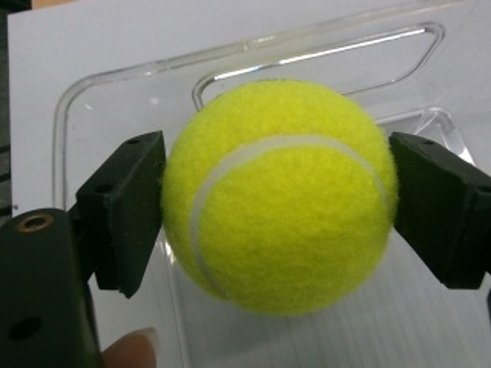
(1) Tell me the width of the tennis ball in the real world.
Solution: 6.7 cm
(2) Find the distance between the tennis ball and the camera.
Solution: 7.9 cm
